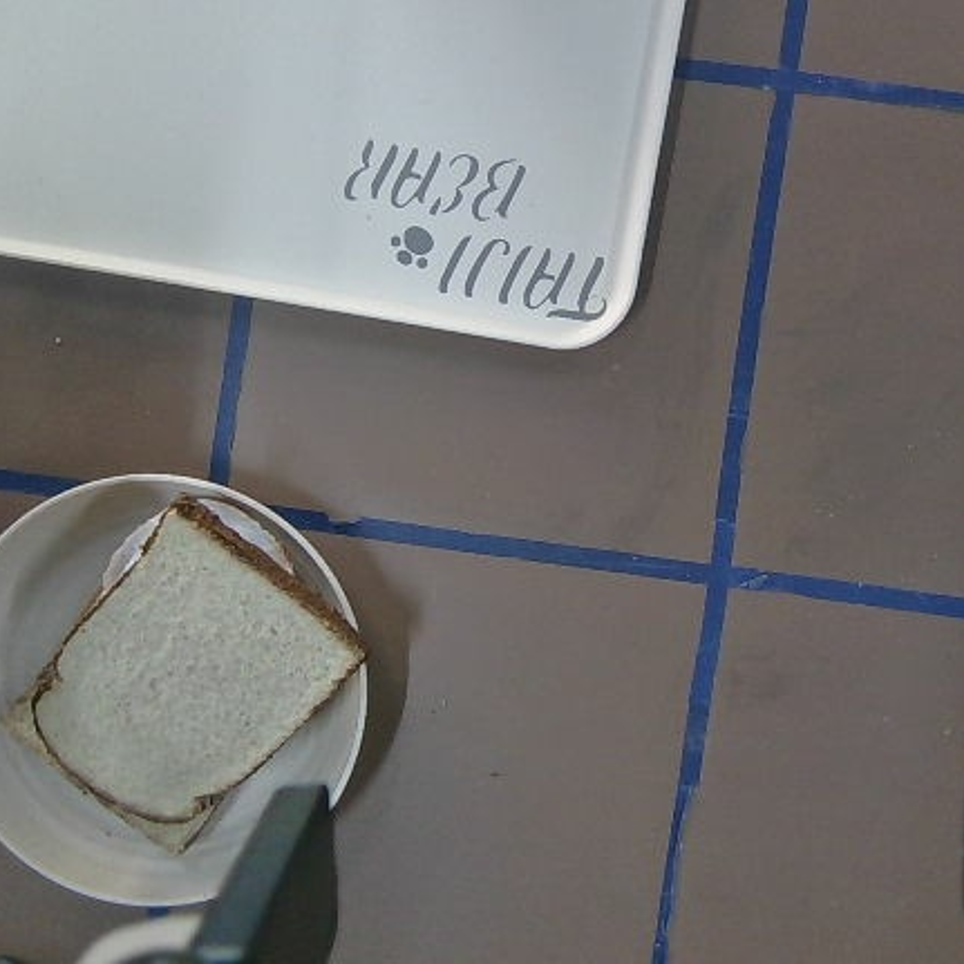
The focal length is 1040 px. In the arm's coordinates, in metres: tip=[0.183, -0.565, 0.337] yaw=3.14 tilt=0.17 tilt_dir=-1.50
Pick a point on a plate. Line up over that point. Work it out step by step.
Plate: pixel (36, 578)
Spot straight below the gripper: (604, 589)
Gap right in the picture ≈ -0.271 m
Gap up in the picture ≈ 0.013 m
Picture right, in the arm's axes = (cos(yaw), sin(yaw)) = (cos(3.14), sin(3.14)) = (-1.000, 0.002)
Picture up, in the arm's axes = (-sin(yaw), cos(yaw)) = (-0.002, -1.000)
Move = gap right × picture right + gap up × picture up = -0.271 × (-1.000, 0.002) + 0.013 × (-0.002, -1.000) = (0.271, -0.014) m
Target = tip + move = (0.183, -0.565) + (0.271, -0.014) = (0.454, -0.579) m
Distance to move = √(0.271² + (-0.014)²) = 0.271 m
Lined up already (within 0.02 m)? 0.271 ≥ 0.02, so no
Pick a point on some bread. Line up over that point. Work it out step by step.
Bread: pixel (195, 663)
Spot straight below the gripper: (604, 589)
Gap right in the picture ≈ -0.183 m
Gap up in the picture ≈ -0.024 m
Picture right, in the arm's axes = (cos(yaw), sin(yaw)) = (cos(3.14), sin(3.14)) = (-1.000, 0.002)
Picture up, in the arm's axes = (-sin(yaw), cos(yaw)) = (-0.002, -1.000)
Move = gap right × picture right + gap up × picture up = -0.183 × (-1.000, 0.002) + (-0.024) × (-0.002, -1.000) = (0.183, 0.024) m
Target = tip + move = (0.183, -0.565) + (0.183, 0.024) = (0.366, -0.541) m
Distance to move = √(0.183² + 0.024²) = 0.185 m
Lined up already (within 0.02 m)? 0.185 ≥ 0.02, so no
